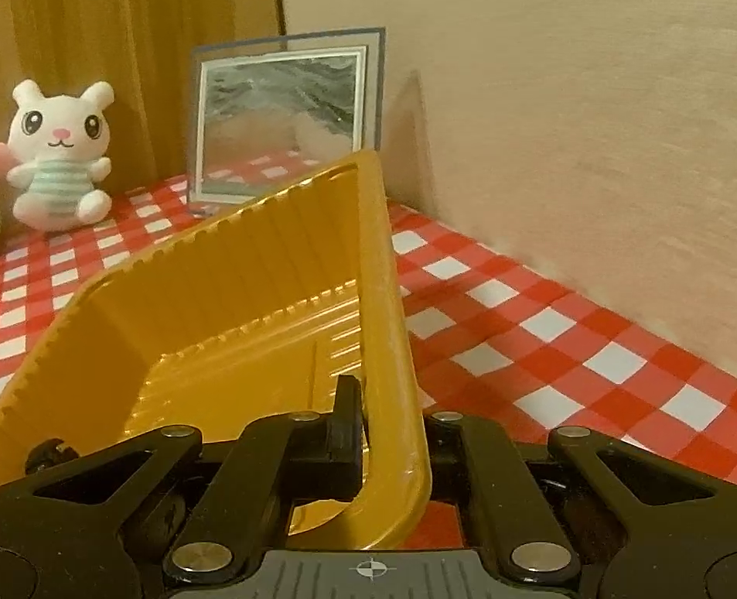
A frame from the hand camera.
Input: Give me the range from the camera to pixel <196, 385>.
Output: Approximately 285 millimeters.
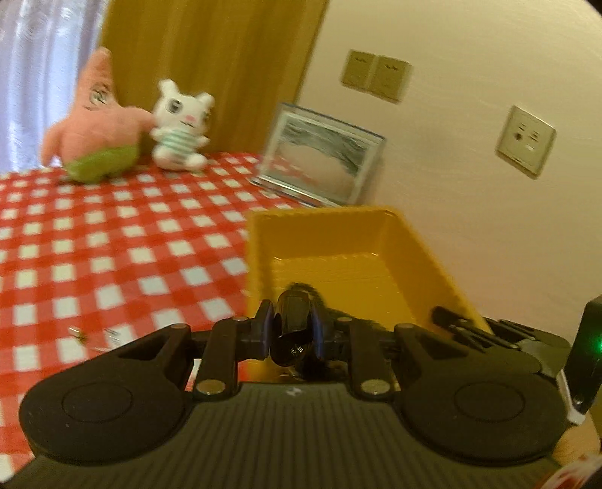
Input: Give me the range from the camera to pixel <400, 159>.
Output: Approximately 489 millimeters.
